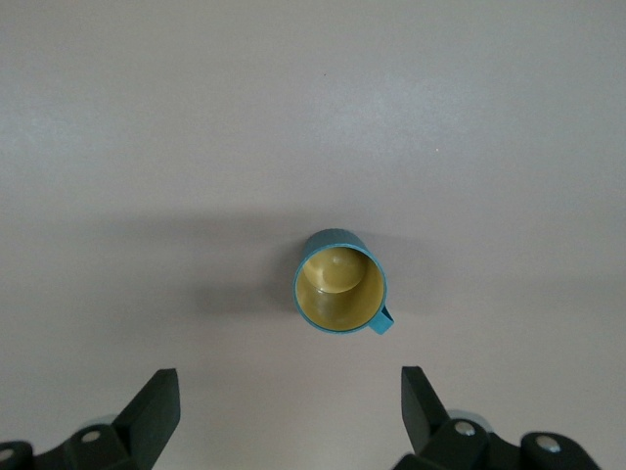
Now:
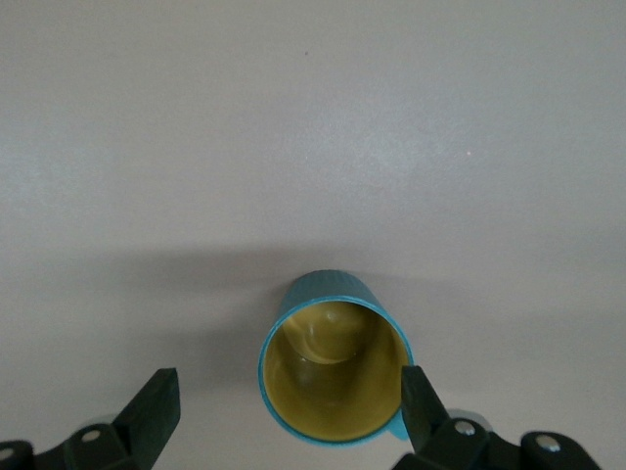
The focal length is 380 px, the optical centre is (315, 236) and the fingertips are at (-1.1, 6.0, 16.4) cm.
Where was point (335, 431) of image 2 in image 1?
[338, 326]
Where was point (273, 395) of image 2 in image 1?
[302, 305]
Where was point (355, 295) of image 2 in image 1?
[354, 244]
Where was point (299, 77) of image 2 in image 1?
[319, 92]
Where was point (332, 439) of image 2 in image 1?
[336, 329]
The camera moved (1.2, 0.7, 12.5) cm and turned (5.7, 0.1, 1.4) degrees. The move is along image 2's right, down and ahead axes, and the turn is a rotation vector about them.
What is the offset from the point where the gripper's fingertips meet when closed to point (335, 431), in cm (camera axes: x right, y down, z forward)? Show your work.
Same point in image 1: (338, 326)
Lens distortion: small
Corrected for the turn = (338, 326) rotated by (-5.7, -0.1, -1.4) degrees = (341, 366)
Shift in y = 366 - 431 = -65 px
Pixels from centre = 366 - 236 = 130 px
Depth = (focal length · move down - pixels from centre · move ahead) / shift = (380 · 0.7 - 130 · 12.5) / (-65) = (266 - 1625) / (-65) = -1359 / (-65) = 20.9 cm
Right of the camera = (x - centre x) · depth / focal length = (335 - 315) · 20.9 / 380 = 1.1 cm
Down from the camera = (y - centre y) · depth / focal length = (431 - 236) · 20.9 / 380 = 10.7 cm
From the fingertips = (right, down, depth) - fingertips = (1.1, 10.7, 20.9) - (-1.1, 6.0, 16.4) = (2.2, 4.7, 4.5) cm
Between the fingers? no
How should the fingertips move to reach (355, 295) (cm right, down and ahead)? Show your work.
Same point in image 1: (354, 244)
Lens distortion: small, but there's too little parallax to triangulate reliably
Estimated depth ≈ 20.8 cm
Right of the camera = (x - centre x) · depth / focal length = (355 - 315) · 20.8 / 380 = 2.2 cm
Down from the camera = (y - centre y) · depth / focal length = (295 - 236) · 20.8 / 380 = 3.2 cm
From the fingertips = (right, down, depth) - fingertips = (2.2, 3.2, 20.8) - (-1.1, 6.0, 16.4) = (3.3, -2.8, 4.4) cm
Between the fingers? no
